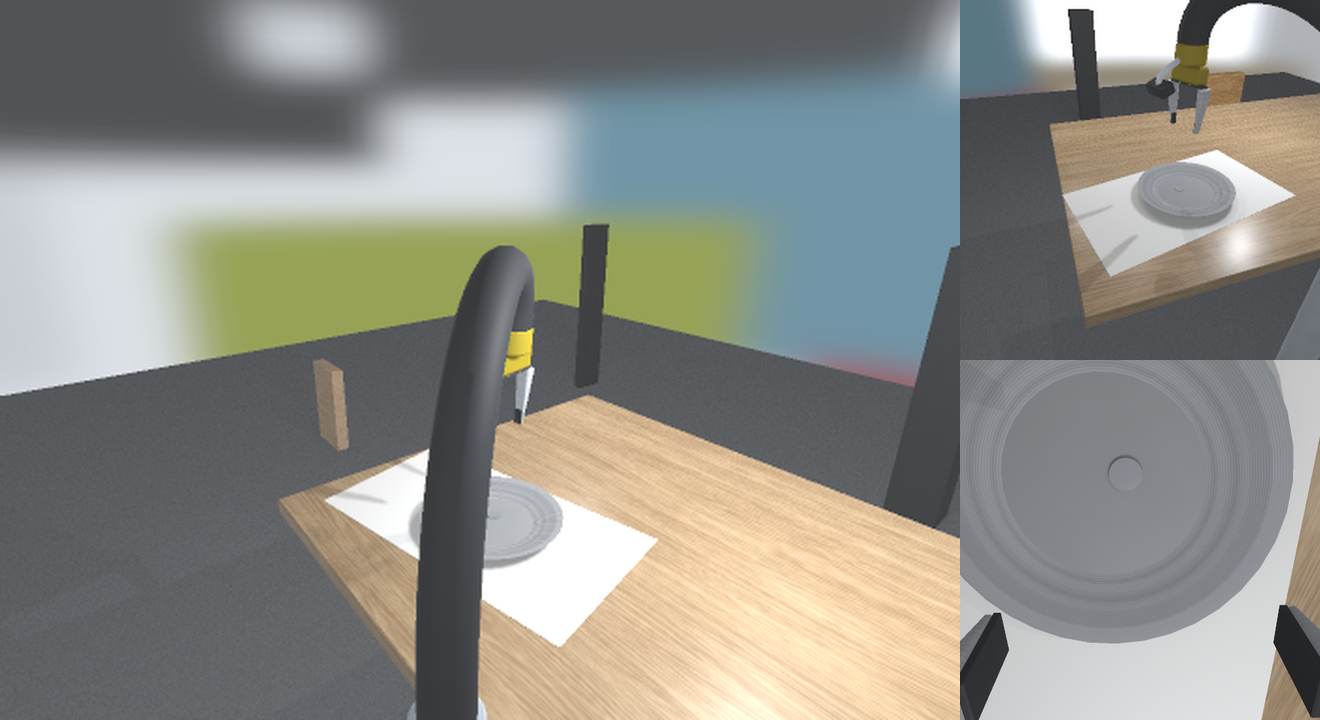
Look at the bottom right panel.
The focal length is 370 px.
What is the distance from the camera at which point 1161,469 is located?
0.866 ft

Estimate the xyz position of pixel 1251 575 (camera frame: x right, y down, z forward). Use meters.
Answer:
(0.083, 0.026, 0.276)

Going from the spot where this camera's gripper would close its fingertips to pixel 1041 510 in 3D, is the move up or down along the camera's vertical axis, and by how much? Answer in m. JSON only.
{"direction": "up", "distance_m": 0.049}

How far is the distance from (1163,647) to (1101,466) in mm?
168

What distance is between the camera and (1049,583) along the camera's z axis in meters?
0.296

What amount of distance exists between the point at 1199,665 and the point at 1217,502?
15.6 cm

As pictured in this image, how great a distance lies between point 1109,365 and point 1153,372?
0.092ft

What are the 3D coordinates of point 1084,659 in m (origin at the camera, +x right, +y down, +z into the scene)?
(-0.051, 0.108, 0.337)

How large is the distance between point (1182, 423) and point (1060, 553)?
5.27 inches

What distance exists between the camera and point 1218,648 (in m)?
0.329

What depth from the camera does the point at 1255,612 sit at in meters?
0.313

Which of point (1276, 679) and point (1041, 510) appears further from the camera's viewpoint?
point (1276, 679)

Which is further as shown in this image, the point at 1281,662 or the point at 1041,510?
the point at 1281,662

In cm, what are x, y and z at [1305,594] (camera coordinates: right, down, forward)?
(13.6, 4.5, 30.6)

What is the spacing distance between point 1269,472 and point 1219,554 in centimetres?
6.9

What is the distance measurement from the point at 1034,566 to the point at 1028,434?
0.331 ft

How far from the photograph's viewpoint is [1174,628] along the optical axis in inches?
11.66

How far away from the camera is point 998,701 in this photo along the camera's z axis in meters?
0.359

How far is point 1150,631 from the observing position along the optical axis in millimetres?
299

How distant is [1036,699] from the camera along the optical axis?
0.357 meters

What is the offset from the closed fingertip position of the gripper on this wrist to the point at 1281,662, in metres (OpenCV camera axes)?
(0.126, 0.083, 0.219)

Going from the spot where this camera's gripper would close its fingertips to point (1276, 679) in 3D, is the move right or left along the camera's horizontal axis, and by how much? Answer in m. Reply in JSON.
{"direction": "right", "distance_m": 0.124}

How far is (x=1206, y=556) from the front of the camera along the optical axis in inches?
11.13
